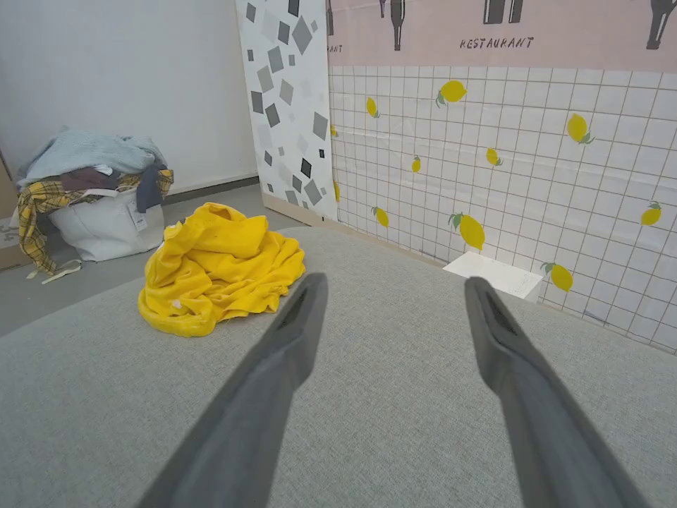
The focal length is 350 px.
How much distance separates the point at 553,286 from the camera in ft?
2.668

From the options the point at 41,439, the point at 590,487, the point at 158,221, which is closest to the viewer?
the point at 590,487

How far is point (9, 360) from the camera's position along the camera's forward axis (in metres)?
0.380

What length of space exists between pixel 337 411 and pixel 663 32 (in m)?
0.797

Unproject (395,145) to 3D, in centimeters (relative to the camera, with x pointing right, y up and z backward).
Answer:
(17.2, 32.8, -103.7)

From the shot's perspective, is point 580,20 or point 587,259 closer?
point 580,20

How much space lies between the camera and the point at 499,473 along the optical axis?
209 millimetres

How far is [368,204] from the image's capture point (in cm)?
121.6

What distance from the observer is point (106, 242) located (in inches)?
53.04

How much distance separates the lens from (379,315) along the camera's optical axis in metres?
0.368

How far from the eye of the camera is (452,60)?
2.680 ft

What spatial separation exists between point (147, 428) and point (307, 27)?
4.002 feet

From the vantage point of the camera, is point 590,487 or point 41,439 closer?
point 590,487

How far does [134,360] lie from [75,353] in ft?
0.244

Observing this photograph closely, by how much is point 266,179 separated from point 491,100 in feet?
3.667

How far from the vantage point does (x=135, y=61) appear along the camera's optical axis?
156.9 centimetres

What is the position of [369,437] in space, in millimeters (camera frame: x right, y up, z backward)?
(22, -128, -242)

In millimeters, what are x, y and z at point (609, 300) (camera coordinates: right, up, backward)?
(622, -107, -724)

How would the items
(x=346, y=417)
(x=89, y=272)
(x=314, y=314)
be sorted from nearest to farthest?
1. (x=314, y=314)
2. (x=346, y=417)
3. (x=89, y=272)

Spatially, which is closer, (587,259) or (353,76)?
(587,259)

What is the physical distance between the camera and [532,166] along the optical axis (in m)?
0.760

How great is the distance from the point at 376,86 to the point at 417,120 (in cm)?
17.5

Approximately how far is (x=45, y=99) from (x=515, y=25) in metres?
1.685
